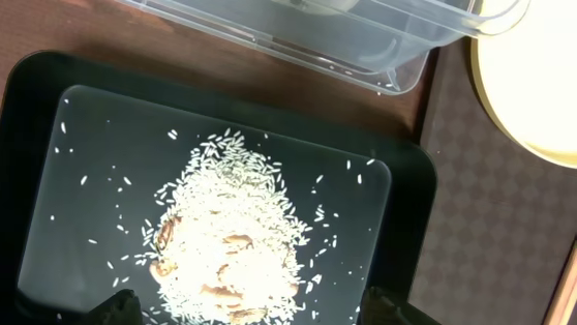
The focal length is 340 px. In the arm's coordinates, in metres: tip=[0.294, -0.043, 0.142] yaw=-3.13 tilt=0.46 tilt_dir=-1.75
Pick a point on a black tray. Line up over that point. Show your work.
Black tray: pixel (5, 322)
Where the gripper would land: (227, 232)
Error right in the picture ≈ -0.150 m
Error up in the picture ≈ -0.060 m
Picture right, in the arm's axes = (cos(yaw), sin(yaw)) = (cos(-3.13), sin(-3.13)) = (-1.000, -0.012)
Picture up, in the arm's axes = (-sin(yaw), cos(yaw)) = (0.012, -1.000)
Move = error right × picture right + error up × picture up = -0.150 × (-1.000, -0.012) + (-0.060) × (0.012, -1.000) = (0.149, 0.062) m
New position = tip + move = (0.294, -0.043) + (0.149, 0.062) = (0.443, 0.019) m
Distance to move = √(0.149² + 0.062²) = 0.161 m
Already lined up (within 0.02 m)? 0.161 ≥ 0.02, so no
